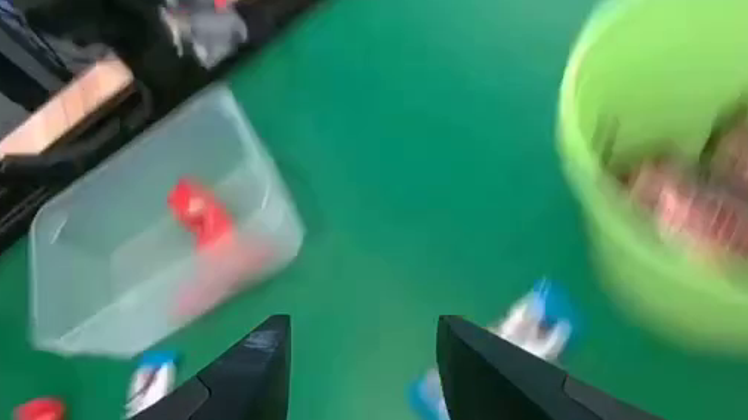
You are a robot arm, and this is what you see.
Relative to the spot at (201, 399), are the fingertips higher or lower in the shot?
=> Higher.
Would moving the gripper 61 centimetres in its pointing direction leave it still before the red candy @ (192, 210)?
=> No.
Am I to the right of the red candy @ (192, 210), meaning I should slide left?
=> Yes.
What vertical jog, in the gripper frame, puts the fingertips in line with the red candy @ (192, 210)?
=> 3.4 centimetres down.
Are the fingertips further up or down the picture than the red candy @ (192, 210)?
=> Down.
